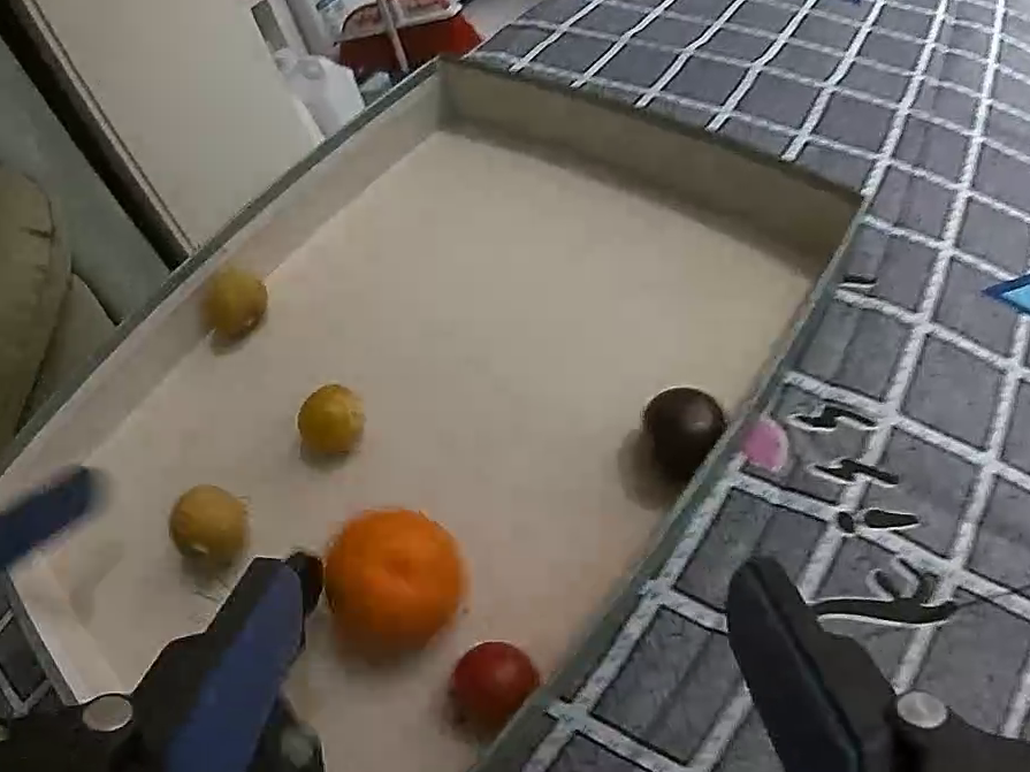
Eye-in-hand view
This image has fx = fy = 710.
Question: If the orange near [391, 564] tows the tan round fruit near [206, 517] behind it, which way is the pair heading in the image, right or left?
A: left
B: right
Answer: B

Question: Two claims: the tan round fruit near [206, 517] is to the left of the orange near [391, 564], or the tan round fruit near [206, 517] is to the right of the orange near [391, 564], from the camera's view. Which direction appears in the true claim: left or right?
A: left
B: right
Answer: A

